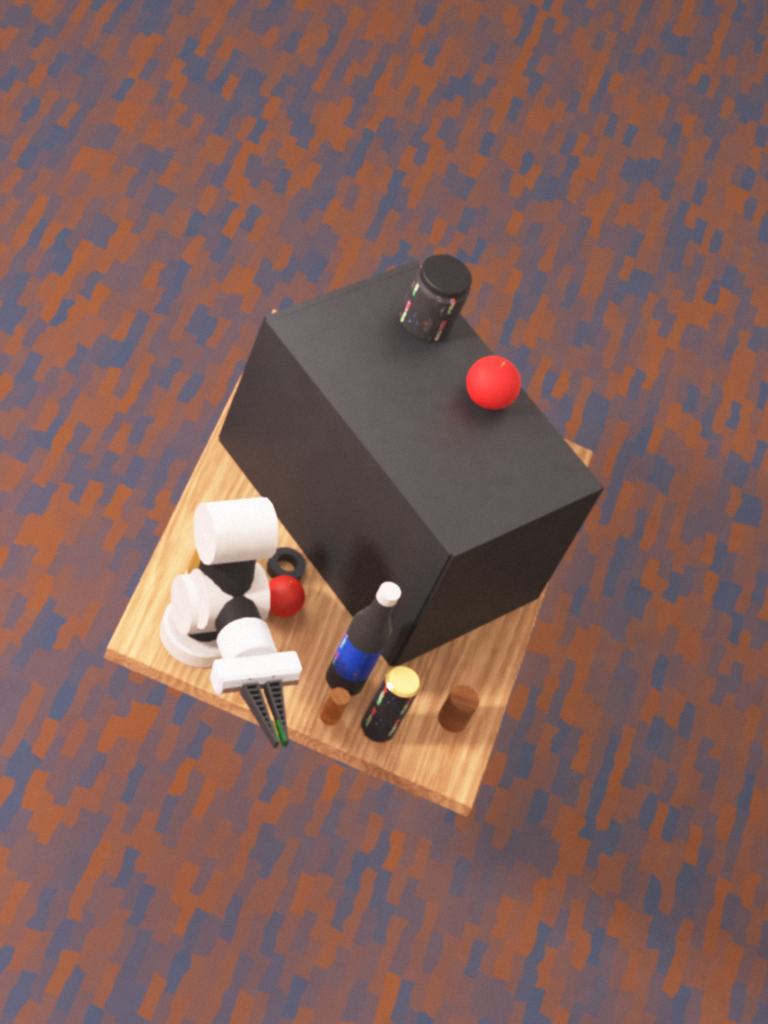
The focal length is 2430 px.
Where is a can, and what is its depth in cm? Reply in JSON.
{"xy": [390, 704], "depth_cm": 345.3}
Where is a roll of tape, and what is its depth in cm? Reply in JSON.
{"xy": [287, 557], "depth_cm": 367.6}
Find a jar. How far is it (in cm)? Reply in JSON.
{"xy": [436, 297], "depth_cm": 356.2}
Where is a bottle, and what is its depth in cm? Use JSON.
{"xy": [363, 642], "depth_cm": 346.2}
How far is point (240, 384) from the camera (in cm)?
368.0
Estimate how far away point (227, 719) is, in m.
4.382
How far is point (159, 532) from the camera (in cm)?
458.8
